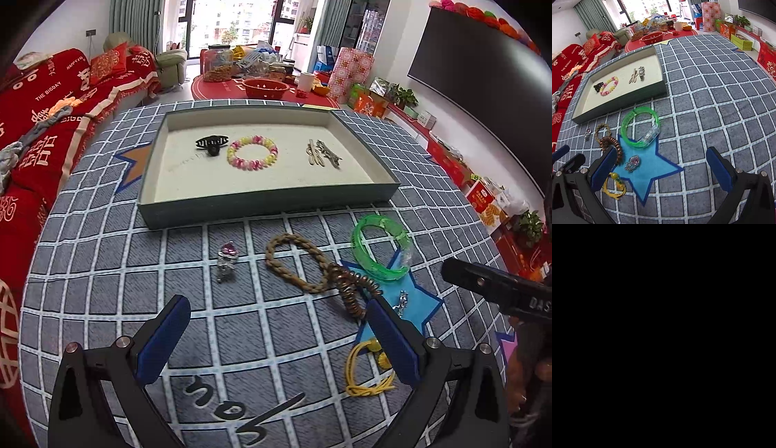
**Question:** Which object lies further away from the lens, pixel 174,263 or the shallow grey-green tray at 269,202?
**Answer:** The shallow grey-green tray at 269,202.

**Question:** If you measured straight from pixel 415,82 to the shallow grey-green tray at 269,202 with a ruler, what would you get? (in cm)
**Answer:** ~262.7 centimetres.

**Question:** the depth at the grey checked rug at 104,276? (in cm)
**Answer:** ~14.1 centimetres.

